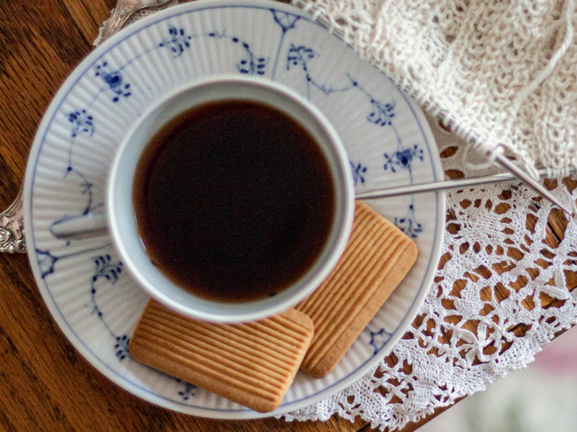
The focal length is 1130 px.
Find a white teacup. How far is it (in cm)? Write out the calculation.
Location: (128, 215)
Edges: (128, 270), (326, 121)
Span in the image = sqrt((326 - 128)^2 + (270 - 121)^2) = 248 px
Real span: about 8.2 cm
Distance = focal length * real span / span in the image = 1130 * 8.2 / 248 = 37.4 cm
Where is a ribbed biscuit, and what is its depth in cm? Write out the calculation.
Location: (225, 353)
Edges: (130, 340), (299, 362)
Span in the image = sqrt((299 - 130)^2 + (362 - 340)^2) = 170 px
Real span: about 5.8 cm
Distance = focal length * real span / span in the image = 1130 * 5.8 / 170 = 38.6 cm
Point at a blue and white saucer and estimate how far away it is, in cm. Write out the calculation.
Location: (161, 71)
Edges: (27, 245), (412, 104)
Span in the image = sqrt((412 - 27)^2 + (245 - 104)^2) = 410 px
Real span: about 14.2 cm
Distance = focal length * real span / span in the image = 1130 * 14.2 / 410 = 39.1 cm
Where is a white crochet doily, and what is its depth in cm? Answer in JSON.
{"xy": [478, 261], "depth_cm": 41.7}
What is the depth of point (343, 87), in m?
0.399
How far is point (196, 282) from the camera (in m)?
0.389
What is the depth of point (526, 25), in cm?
40.8
